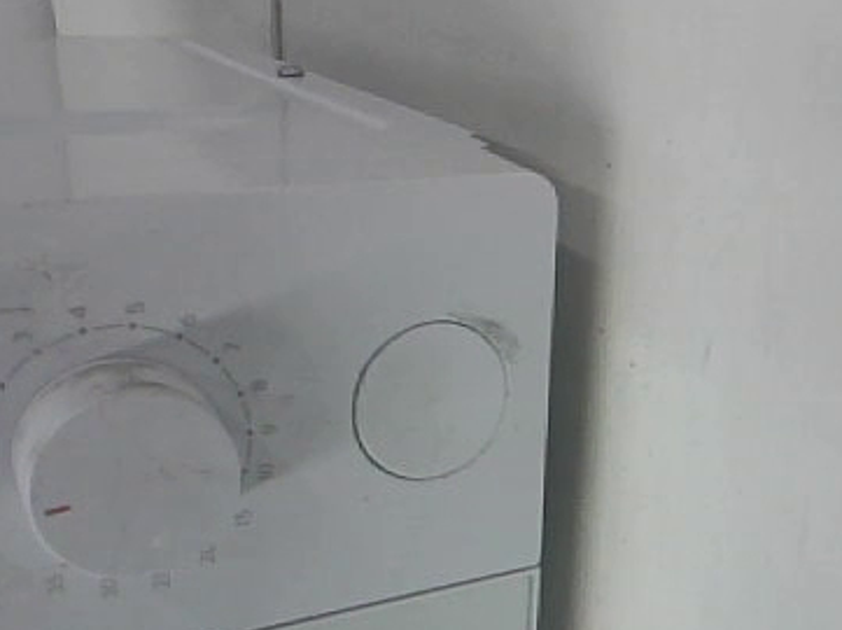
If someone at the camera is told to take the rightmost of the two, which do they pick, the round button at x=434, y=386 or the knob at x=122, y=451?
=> the round button
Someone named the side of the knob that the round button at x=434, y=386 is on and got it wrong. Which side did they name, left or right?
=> left
